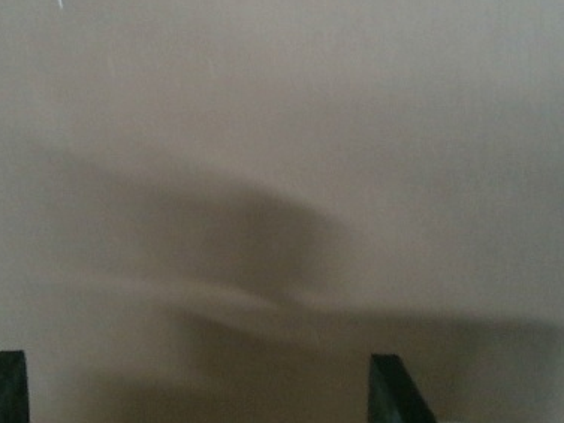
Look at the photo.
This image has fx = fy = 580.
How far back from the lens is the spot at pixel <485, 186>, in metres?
The depth is 0.18m.
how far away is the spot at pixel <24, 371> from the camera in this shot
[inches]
Around 6in.
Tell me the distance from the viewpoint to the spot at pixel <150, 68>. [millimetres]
The depth is 164mm.
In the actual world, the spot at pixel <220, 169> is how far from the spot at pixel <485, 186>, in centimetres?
roughly 8cm
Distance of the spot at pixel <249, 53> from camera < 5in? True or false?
False
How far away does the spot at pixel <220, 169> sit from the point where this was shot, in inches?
Its depth is about 7in.
